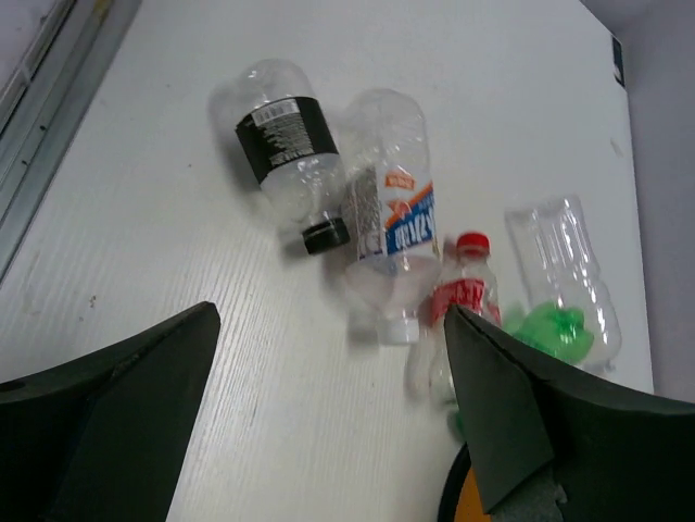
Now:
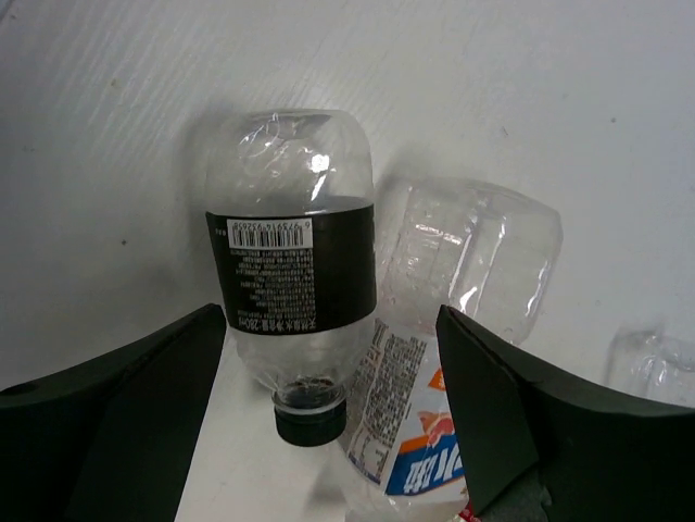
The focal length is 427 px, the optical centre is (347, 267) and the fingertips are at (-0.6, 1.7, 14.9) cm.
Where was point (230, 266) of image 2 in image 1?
[259, 138]
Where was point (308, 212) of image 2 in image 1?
[291, 96]
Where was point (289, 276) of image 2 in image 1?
[292, 127]
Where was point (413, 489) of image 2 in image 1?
[402, 245]
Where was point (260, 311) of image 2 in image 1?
[282, 150]
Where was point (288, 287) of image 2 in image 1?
[293, 133]
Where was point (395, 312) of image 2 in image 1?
[354, 170]
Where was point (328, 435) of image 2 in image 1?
[341, 238]
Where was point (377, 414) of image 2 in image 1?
[365, 221]
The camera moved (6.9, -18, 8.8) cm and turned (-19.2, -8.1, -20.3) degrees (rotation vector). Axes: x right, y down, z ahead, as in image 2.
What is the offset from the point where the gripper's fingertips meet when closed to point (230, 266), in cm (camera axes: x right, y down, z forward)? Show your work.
Match in image 1: (259, 138)
Lens distortion: small
Corrected for the turn = (259, 138) rotated by (19.2, 8.1, 20.3) degrees = (396, -55)
Shift in y = -55 - 266 = -321 px
Pixels from centre = -55 - 267 = -322 px
Depth = (focal length · move down - pixels from centre · move ahead) / shift = (427 · (-18) - (-322) · 8.8) / (-321) = (-7686 - (-2833.6)) / (-321) = -4852.4 / (-321) = 15.1 cm
Right of the camera = (x - centre x) · depth / focal length = (230 - 347) · 15.1 / 427 = -4.1 cm
Down from the camera = (y - centre y) · depth / focal length = (266 - 267) · 15.1 / 427 = 0.0 cm
Offset = (right, down, depth) - fingertips = (-4.1, 0.0, 15.1) - (-0.6, 1.7, 14.9) = (-3.5, -1.7, 0.2) cm
Would the fingertips close on that exact spot? maybe
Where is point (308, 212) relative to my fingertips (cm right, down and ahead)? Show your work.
Match in image 1: (291, 96)
Lens distortion: small
Corrected for the turn = (291, 96) rotated by (19.2, 8.1, 20.3) degrees = (452, -102)
Shift in y = -102 - 212 = -314 px
Pixels from centre = -102 - 267 = -369 px
Depth = (focal length · move down - pixels from centre · move ahead) / shift = (427 · (-18) - (-369) · 8.8) / (-314) = (-7686 - (-3247.2)) / (-314) = -4438.8 / (-314) = 14.1 cm
Right of the camera = (x - centre x) · depth / focal length = (308 - 347) · 14.1 / 427 = -1.3 cm
Down from the camera = (y - centre y) · depth / focal length = (212 - 267) · 14.1 / 427 = -1.8 cm
Offset = (right, down, depth) - fingertips = (-1.3, -1.8, 14.1) - (-0.6, 1.7, 14.9) = (-0.7, -3.5, -0.8) cm
Would the fingertips close on that exact spot? no
